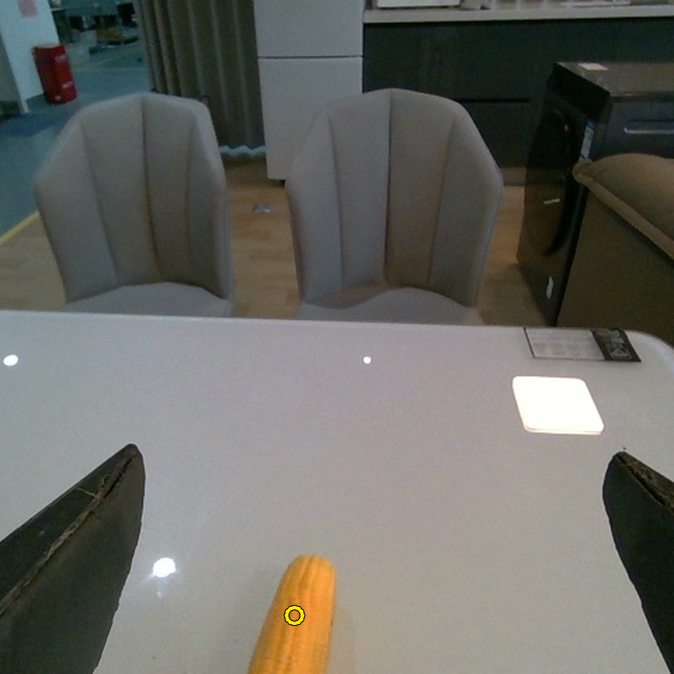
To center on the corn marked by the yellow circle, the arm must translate left.
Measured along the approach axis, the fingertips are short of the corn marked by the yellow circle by 0.157m.
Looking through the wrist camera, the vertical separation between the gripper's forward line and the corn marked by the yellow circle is 0.277m down.
